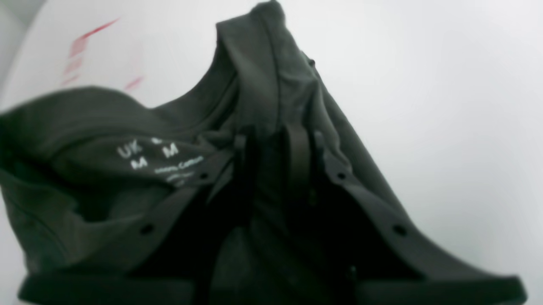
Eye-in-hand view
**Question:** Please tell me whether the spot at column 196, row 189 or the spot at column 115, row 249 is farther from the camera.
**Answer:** The spot at column 196, row 189

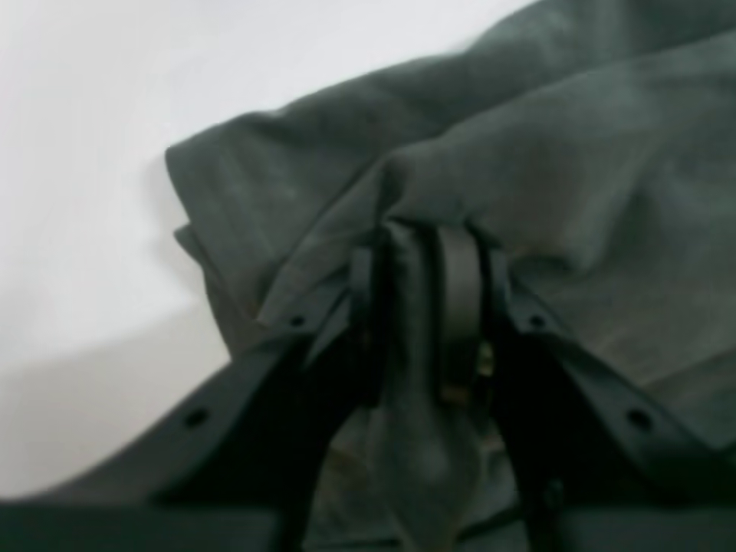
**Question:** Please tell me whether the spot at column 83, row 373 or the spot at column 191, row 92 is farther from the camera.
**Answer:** The spot at column 83, row 373

